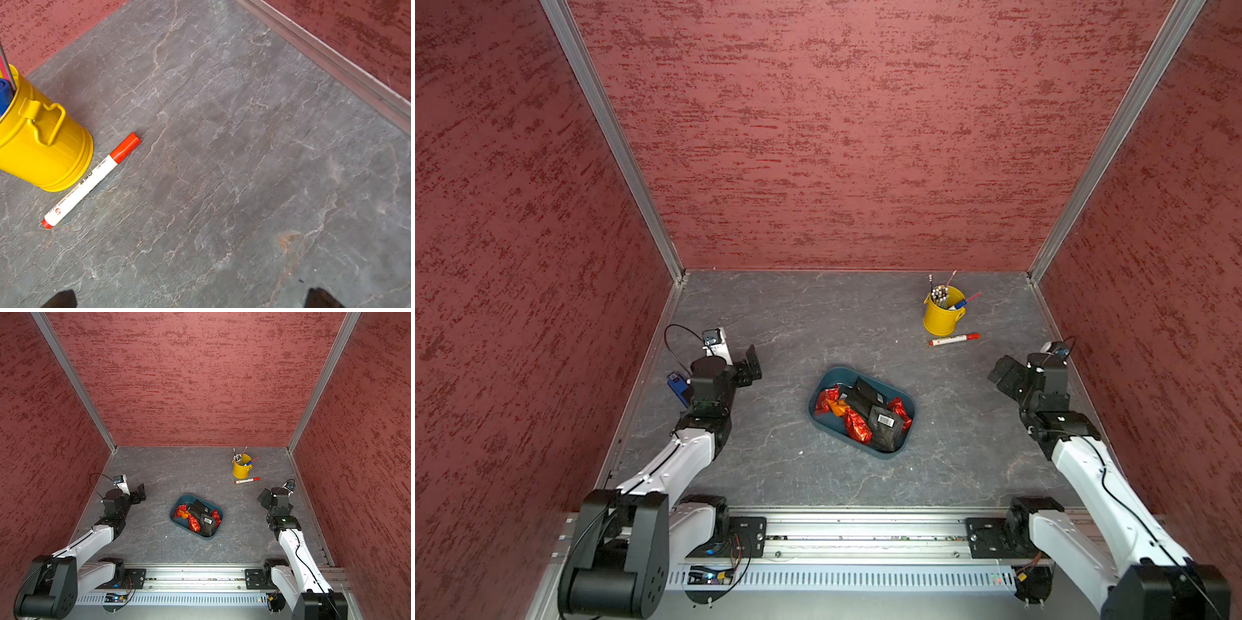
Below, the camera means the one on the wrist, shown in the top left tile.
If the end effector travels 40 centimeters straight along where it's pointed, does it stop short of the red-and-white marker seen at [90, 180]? no
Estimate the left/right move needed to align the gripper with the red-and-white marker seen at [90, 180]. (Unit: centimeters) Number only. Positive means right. -11.5
